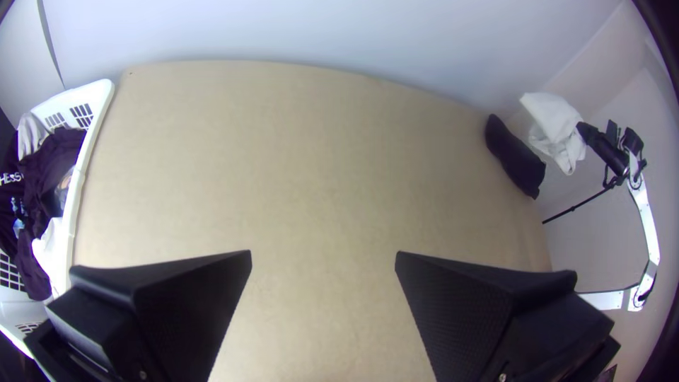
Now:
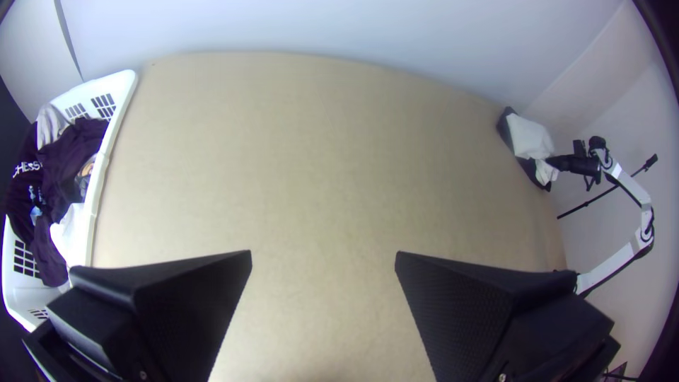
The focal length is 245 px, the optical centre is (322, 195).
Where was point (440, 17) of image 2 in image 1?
[426, 23]
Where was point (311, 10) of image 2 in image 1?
[293, 16]
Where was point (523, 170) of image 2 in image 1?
[509, 177]
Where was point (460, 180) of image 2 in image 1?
[443, 194]
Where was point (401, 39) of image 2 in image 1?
[385, 46]
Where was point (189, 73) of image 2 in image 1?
[166, 84]
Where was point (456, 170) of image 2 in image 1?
[439, 183]
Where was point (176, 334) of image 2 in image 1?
on the gripper
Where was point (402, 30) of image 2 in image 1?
[386, 37]
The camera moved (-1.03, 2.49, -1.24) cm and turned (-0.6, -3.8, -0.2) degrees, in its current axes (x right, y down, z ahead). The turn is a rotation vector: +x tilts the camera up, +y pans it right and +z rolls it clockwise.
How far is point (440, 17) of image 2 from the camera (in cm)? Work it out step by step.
In image 1: (426, 23)
Lens distortion: too large to triangulate
Depth ≈ 48.4 cm
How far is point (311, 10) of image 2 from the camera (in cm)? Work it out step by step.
In image 1: (293, 16)
Lens distortion: too large to triangulate
Depth ≈ 47.1 cm
